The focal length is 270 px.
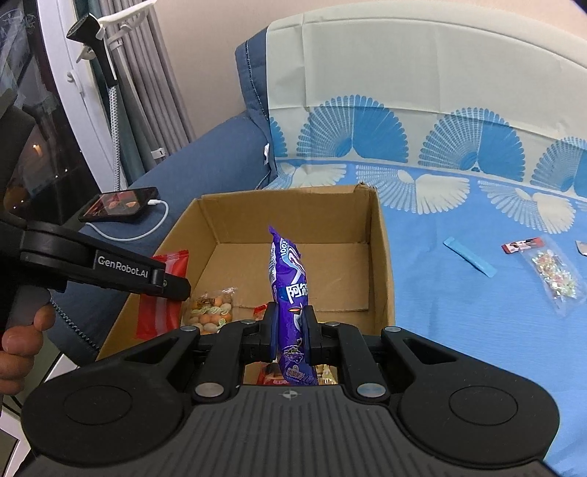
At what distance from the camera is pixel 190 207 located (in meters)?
0.414

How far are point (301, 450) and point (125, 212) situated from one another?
42.2 cm

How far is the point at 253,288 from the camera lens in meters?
0.399

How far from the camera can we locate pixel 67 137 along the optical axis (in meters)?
0.795

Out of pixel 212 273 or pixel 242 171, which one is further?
pixel 242 171

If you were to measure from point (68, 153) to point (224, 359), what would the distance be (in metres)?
1.319

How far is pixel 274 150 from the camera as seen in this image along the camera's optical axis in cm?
67.1

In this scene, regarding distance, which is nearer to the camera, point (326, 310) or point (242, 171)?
point (326, 310)

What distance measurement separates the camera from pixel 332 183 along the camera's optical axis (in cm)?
63.1

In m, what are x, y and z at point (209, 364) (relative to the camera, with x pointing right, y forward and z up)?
(-0.022, 0.067, -0.032)

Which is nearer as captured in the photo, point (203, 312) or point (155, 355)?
point (155, 355)

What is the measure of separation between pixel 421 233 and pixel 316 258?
205 millimetres

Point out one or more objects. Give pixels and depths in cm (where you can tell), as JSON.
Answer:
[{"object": "blue strip", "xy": [470, 257], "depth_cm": 38.9}, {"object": "purple snack bag", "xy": [288, 290], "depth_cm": 13.4}, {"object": "clear candy bag", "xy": [554, 275]}, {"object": "open cardboard box", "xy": [382, 257]}]

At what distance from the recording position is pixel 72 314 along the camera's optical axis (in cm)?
26.8

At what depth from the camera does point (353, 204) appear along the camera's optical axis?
38.5 cm

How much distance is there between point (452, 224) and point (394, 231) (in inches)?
4.68

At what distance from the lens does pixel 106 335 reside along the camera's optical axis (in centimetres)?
29.7

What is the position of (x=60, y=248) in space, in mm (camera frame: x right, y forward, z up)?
(-109, 95, -1)
